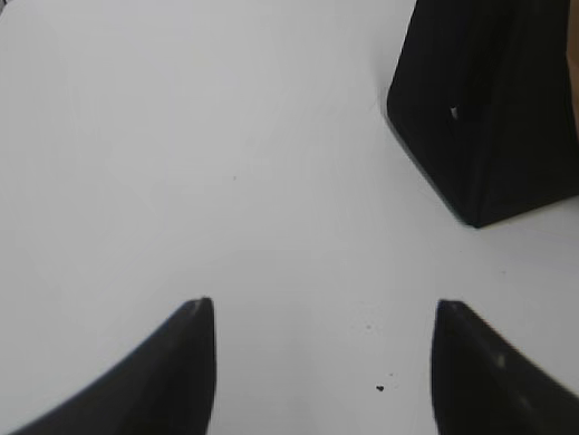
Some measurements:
Operator: Estimate the distance between the camera and point (116, 254).
Robot: Around 15.3 inches
Operator: how far point (26, 350) from point (95, 83)
Robot: Around 10.9 inches
Operator: Compared to point (523, 370), how much farther from the lens is point (423, 132)?
Robot: Around 13.0 inches
Operator: Need to know the nearer one: point (26, 350) or point (95, 83).
Robot: Point (26, 350)
